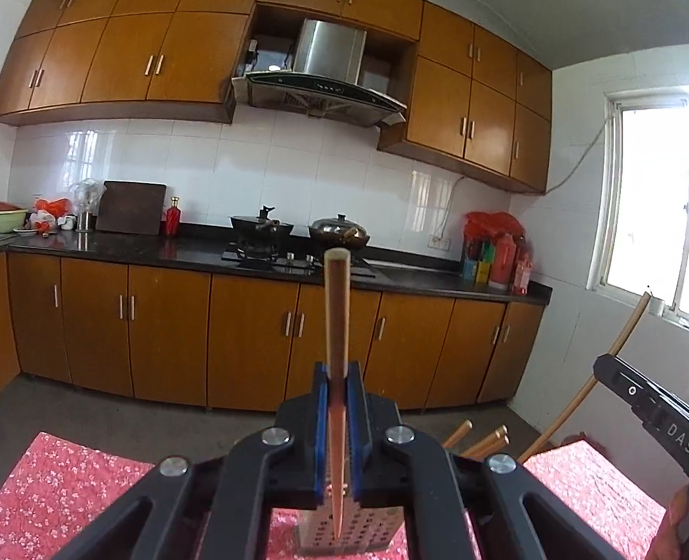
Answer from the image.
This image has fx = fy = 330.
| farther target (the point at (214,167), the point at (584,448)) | point at (214,167) |
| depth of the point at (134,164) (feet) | 5.2 |
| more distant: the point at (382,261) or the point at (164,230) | point at (382,261) |
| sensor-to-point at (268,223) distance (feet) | 4.8 |
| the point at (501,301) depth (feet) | 5.8 |
